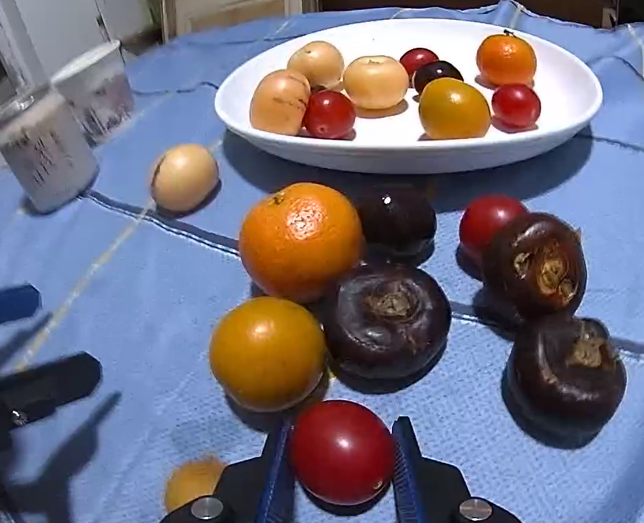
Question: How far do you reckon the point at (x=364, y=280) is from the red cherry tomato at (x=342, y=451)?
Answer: approx. 60 millimeters

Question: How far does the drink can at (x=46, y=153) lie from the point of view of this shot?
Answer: approx. 255 millimeters

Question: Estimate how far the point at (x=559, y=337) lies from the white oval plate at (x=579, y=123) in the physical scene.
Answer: approx. 124 millimeters

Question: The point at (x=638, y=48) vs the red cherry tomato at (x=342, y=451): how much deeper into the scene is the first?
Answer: approx. 213 millimeters

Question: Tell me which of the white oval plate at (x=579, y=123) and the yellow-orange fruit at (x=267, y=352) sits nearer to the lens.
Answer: the yellow-orange fruit

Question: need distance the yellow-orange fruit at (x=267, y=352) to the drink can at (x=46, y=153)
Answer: approx. 259 millimeters

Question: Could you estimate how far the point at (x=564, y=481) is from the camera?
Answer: approx. 100 millimeters

